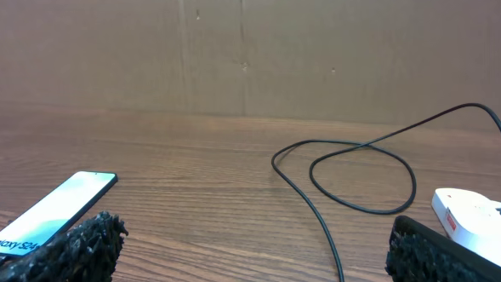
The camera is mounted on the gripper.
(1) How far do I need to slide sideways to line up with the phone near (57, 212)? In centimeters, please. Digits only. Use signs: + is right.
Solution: -26.6
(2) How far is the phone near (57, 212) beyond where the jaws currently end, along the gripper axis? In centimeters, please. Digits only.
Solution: 20.8
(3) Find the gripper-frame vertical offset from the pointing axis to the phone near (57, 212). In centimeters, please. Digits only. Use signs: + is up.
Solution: -18.1
